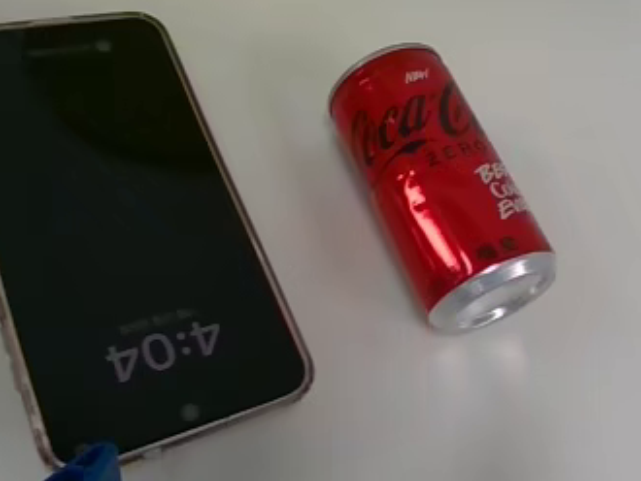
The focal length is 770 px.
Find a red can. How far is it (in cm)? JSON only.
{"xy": [441, 185], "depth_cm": 27.2}
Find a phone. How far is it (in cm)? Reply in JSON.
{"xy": [113, 227], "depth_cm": 23.8}
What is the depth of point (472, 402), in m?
0.287
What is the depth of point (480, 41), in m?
0.396
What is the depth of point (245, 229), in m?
0.252
